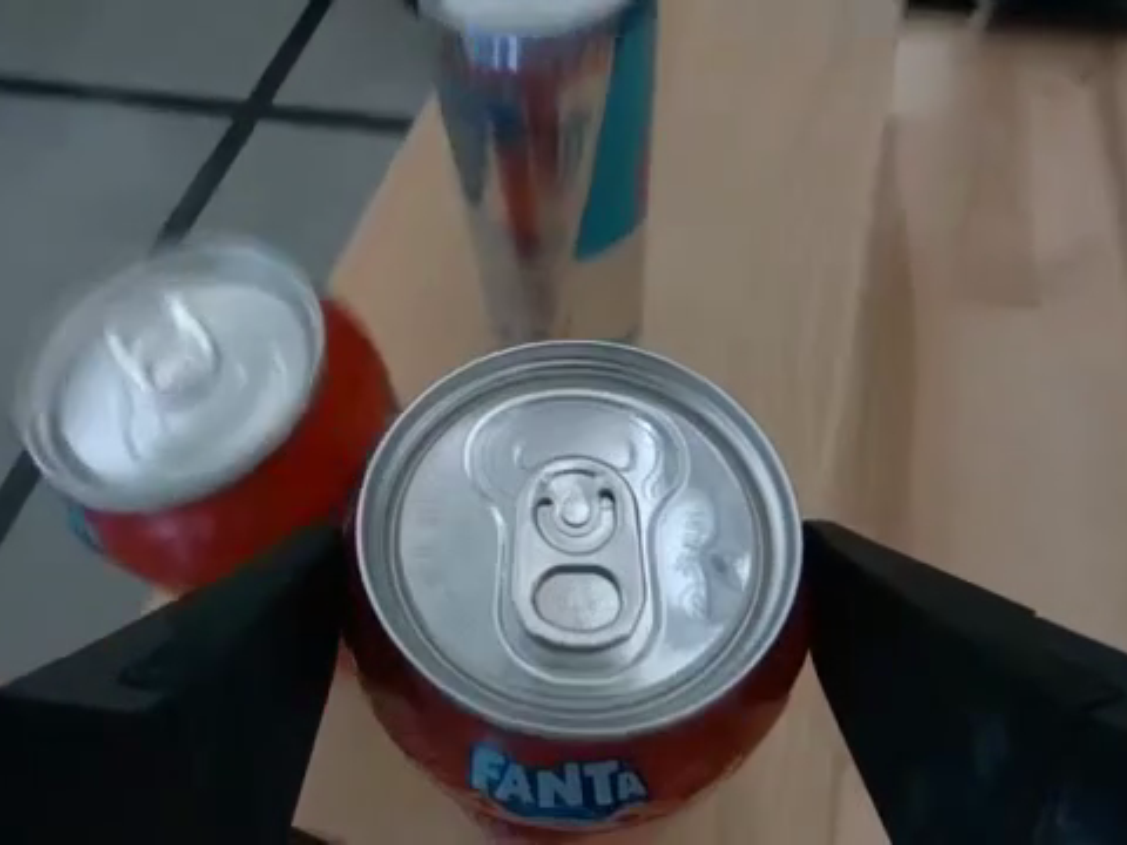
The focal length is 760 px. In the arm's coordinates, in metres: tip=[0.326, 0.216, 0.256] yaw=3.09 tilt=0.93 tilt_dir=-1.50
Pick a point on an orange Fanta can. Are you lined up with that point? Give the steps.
Orange Fanta can: pixel (574, 564)
Where the gripper would land, going straight down: (591, 562)
Gap right in the picture ≈ -0.001 m
Gap up in the picture ≈ -0.008 m
Picture right, in the arm's axes = (cos(yaw), sin(yaw)) = (cos(3.09), sin(3.09)) = (-0.999, 0.052)
Picture up, in the arm's axes = (-sin(yaw), cos(yaw)) = (-0.052, -0.999)
Move = gap right × picture right + gap up × picture up = -0.001 × (-0.999, 0.052) + (-0.008) × (-0.052, -0.999) = (0.001, 0.008) m
New position = tip + move = (0.326, 0.216) + (0.001, 0.008) = (0.327, 0.224) m
Distance to move = √(0.001² + 0.008²) = 0.008 m
Lined up (within 0.02 m)? 0.008 < 0.02, so yes
